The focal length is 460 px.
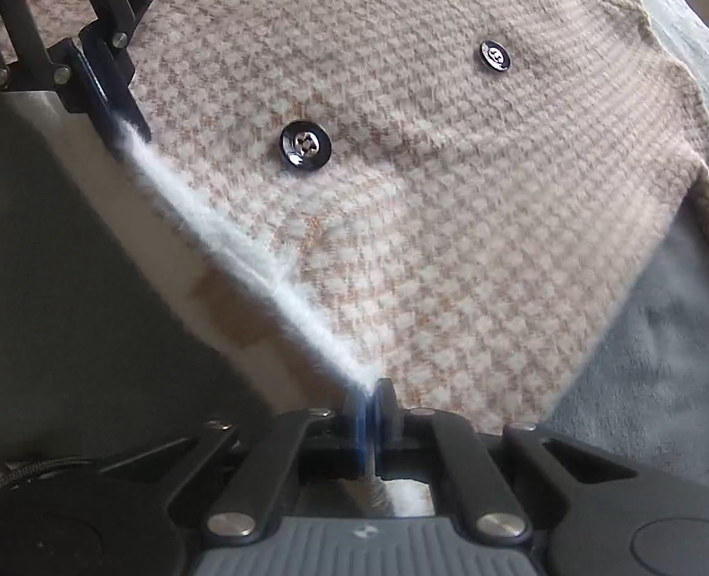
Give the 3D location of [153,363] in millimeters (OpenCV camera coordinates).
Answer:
(-107, 39, 225)

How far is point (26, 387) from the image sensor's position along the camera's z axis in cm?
19.8

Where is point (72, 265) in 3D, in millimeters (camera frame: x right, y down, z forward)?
(-160, -14, 226)

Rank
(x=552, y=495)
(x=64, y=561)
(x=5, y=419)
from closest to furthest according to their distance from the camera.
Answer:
(x=64, y=561)
(x=552, y=495)
(x=5, y=419)

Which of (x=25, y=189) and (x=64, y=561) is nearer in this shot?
(x=64, y=561)

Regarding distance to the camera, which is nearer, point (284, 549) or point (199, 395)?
point (284, 549)

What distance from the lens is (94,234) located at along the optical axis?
23.5 centimetres

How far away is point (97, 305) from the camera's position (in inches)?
8.85

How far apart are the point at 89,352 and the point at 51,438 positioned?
2.08 inches

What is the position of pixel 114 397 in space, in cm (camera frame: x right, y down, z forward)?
(-12.7, 5.7, 21.5)

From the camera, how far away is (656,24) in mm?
587

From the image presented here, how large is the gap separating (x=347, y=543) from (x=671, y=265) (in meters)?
0.446

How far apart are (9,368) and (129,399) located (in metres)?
0.075

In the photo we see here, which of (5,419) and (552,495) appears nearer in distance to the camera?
(552,495)

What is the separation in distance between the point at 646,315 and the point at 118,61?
42.8cm

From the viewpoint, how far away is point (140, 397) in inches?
8.60

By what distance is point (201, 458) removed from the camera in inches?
3.05

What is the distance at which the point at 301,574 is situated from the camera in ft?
0.163

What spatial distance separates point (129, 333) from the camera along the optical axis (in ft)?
0.742

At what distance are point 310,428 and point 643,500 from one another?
0.228 feet

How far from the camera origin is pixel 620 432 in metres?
0.300

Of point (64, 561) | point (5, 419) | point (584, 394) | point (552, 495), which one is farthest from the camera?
point (584, 394)
